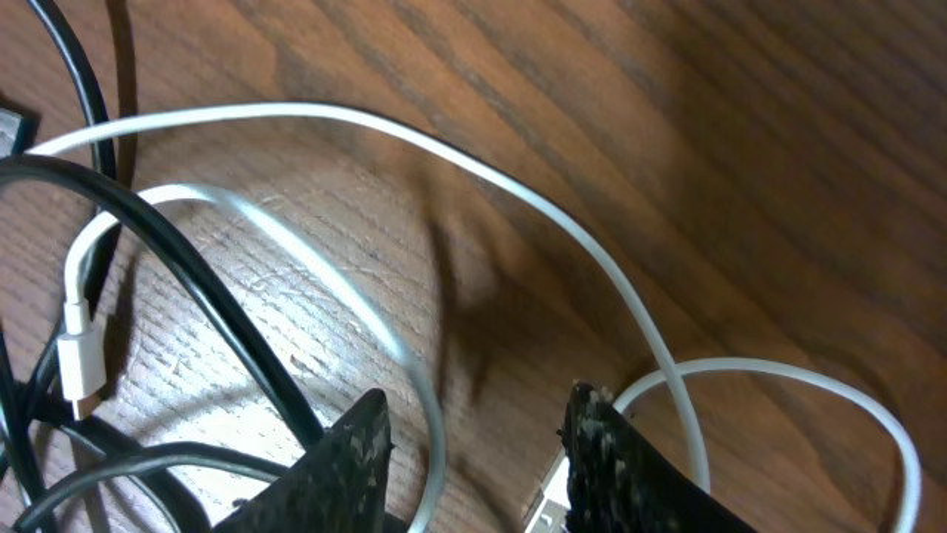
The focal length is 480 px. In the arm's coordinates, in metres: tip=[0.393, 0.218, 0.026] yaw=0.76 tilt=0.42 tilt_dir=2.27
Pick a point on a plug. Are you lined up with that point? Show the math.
Plug: pixel (80, 341)
Going straight down, the gripper lands at: (466, 393)
Error right in the image ≈ -0.096 m
Error up in the image ≈ 0.015 m
Image right, in the arm's axes = (cos(yaw), sin(yaw)) = (cos(0.76), sin(0.76)) = (0.725, 0.689)
Image up, in the arm's axes = (-sin(yaw), cos(yaw)) = (-0.689, 0.725)
Move = error right × image right + error up × image up = -0.096 × (0.725, 0.689) + 0.015 × (-0.689, 0.725) = (-0.080, -0.055) m
Goal = tip + move = (0.393, 0.218) + (-0.080, -0.055) = (0.313, 0.163) m
Distance to move = √((-0.080)² + (-0.055)²) = 0.097 m
Lined up (within 0.02 m)? 0.097 ≥ 0.02, so no
